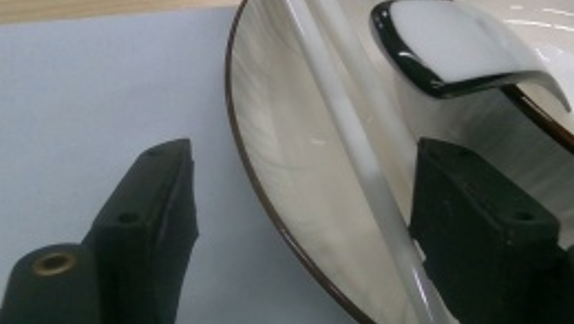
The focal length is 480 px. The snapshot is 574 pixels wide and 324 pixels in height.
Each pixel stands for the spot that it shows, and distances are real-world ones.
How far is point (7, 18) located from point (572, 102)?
0.216 meters

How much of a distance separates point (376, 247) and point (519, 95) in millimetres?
66

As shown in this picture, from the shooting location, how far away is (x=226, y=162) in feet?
0.500

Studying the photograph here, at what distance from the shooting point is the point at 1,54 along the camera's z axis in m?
0.157

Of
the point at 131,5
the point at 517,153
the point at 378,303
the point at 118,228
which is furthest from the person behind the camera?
the point at 131,5

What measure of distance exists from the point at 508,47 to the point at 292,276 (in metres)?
0.086

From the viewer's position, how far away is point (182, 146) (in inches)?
3.68

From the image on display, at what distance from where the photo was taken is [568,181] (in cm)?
8.8

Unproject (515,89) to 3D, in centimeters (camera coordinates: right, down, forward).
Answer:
(4.0, -1.3, 8.6)

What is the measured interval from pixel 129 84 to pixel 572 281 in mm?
139

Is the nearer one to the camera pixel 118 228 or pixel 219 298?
pixel 118 228

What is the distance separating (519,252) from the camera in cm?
6.6

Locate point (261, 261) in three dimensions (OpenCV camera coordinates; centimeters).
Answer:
(-0.7, 2.8, 13.8)

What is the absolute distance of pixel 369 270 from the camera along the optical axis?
0.437ft

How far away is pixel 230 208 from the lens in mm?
144

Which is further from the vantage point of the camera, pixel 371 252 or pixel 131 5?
pixel 131 5

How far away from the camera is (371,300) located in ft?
0.382

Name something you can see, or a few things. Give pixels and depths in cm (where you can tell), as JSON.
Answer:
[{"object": "plate", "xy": [288, 168], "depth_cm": 14.1}, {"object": "chopsticks", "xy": [343, 102]}, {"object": "bowl", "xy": [564, 3], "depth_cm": 15.0}, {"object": "spoon", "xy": [464, 47], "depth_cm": 6.9}]
